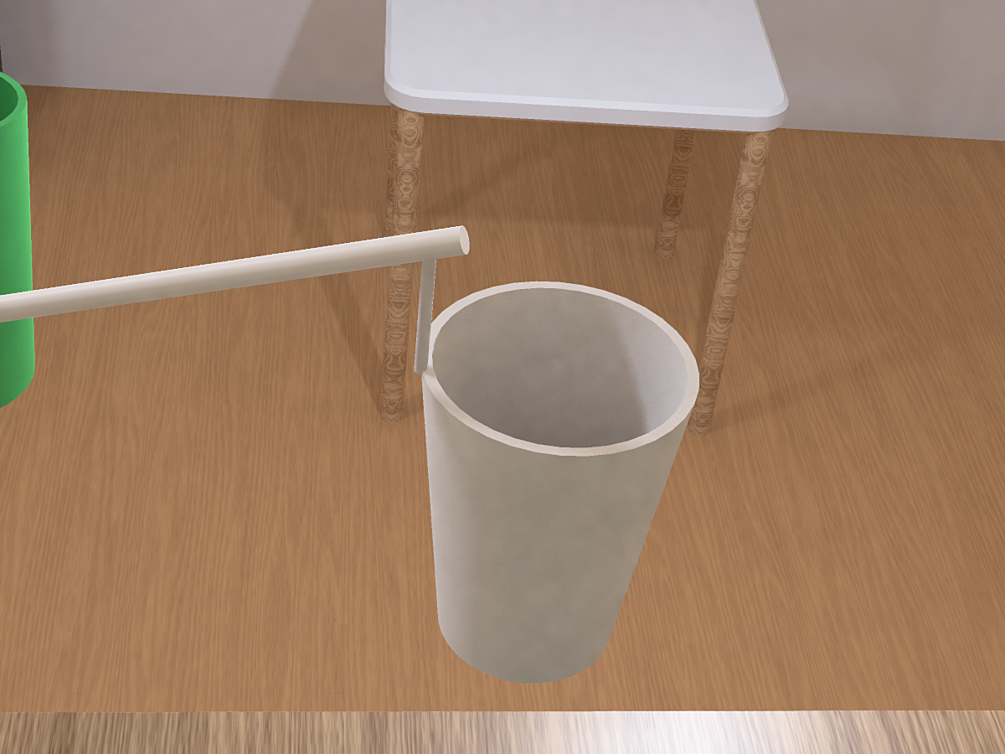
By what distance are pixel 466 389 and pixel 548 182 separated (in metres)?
2.17

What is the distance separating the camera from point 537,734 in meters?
0.90

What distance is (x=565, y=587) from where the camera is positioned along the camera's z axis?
0.46 m

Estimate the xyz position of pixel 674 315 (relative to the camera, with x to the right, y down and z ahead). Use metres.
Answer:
(0.231, -0.082, 2.398)

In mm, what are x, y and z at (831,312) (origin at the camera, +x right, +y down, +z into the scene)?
(447, -87, 2435)

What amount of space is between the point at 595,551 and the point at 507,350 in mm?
64

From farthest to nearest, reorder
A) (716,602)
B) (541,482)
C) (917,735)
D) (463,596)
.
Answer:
(716,602)
(917,735)
(463,596)
(541,482)

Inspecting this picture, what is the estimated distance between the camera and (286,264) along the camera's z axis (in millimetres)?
432

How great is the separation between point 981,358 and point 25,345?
188.1 cm

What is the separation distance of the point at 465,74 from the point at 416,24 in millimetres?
119

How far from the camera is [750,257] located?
2.52m

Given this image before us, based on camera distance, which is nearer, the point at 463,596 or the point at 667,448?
the point at 667,448

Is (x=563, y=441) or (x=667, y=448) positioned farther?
(x=563, y=441)

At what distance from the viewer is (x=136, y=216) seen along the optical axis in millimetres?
2466

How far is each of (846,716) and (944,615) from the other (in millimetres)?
1116

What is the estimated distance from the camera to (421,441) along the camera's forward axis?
7.054ft

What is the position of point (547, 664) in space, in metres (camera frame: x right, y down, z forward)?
(0.012, 0.078, 0.486)

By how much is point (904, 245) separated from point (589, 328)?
2.18 metres

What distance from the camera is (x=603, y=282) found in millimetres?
2442

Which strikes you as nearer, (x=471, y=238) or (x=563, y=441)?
(x=563, y=441)

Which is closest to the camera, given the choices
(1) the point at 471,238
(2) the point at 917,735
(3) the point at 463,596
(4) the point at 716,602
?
(3) the point at 463,596

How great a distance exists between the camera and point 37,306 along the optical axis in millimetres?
454

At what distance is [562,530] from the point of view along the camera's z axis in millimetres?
445
